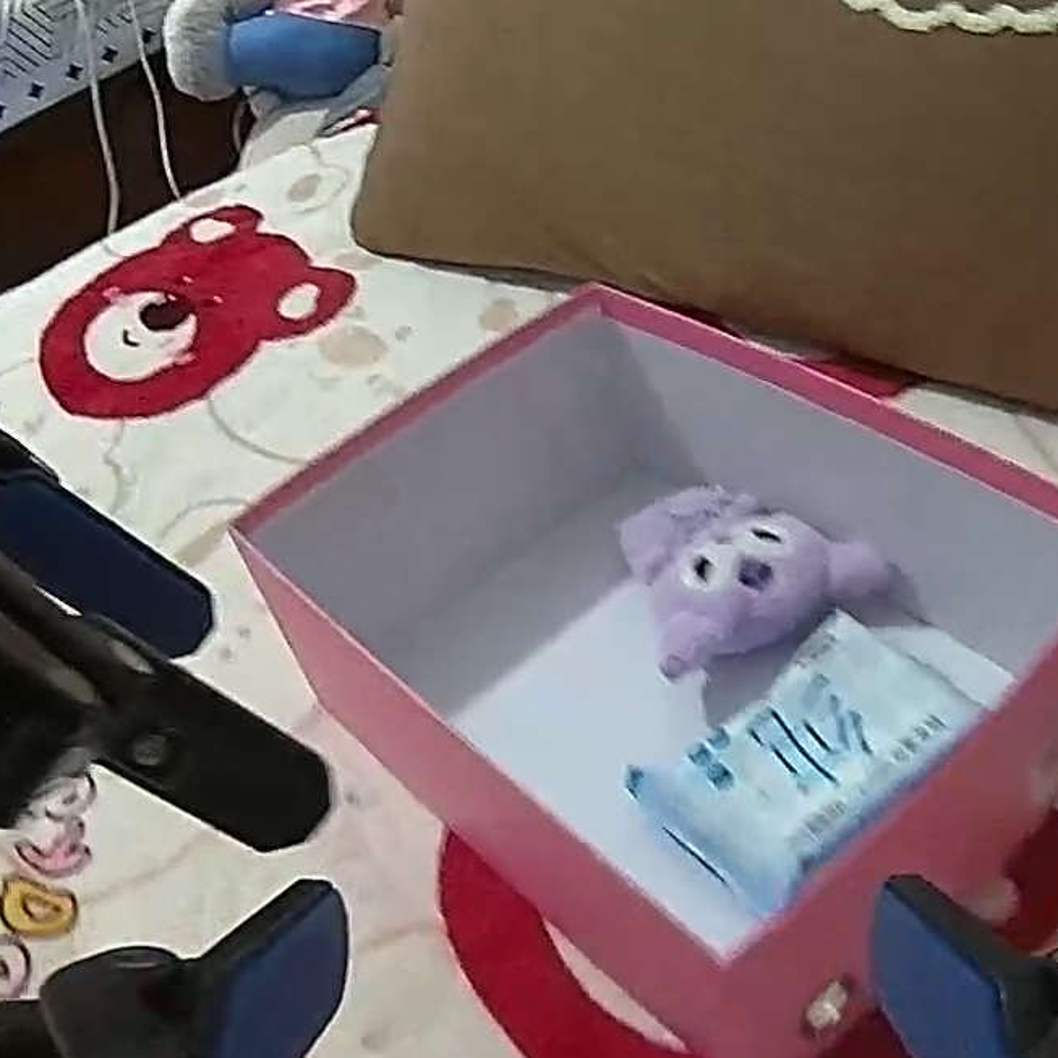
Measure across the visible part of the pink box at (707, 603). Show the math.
Real span ≈ 22.2 cm
Edges: (478, 847), (891, 409)
Span in pixels = √((891 − 478)² + (847 − 409)²) = 602 px
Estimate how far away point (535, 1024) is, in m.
0.41
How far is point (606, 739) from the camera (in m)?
0.49
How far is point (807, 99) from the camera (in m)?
0.55
